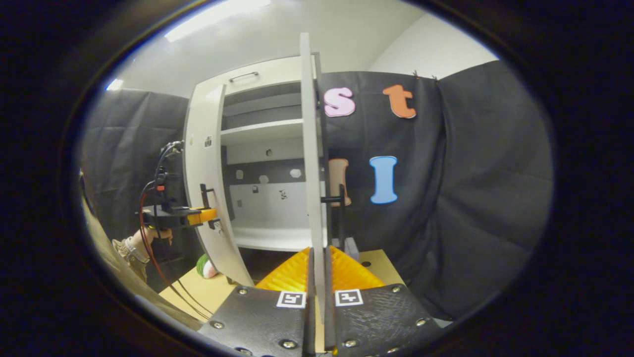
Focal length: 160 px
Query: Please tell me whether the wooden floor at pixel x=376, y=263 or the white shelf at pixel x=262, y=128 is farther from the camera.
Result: wooden floor
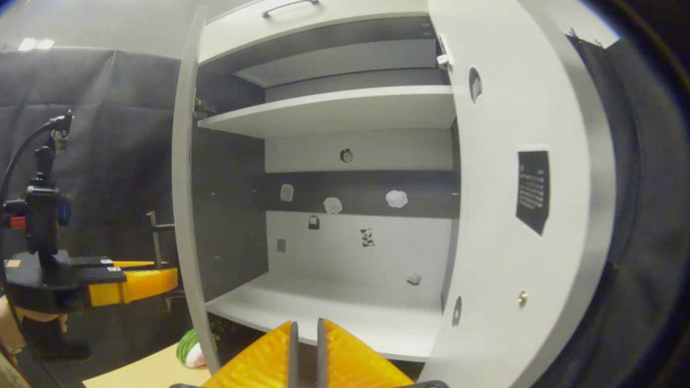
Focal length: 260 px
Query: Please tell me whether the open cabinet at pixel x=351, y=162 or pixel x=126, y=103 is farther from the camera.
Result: pixel x=126, y=103
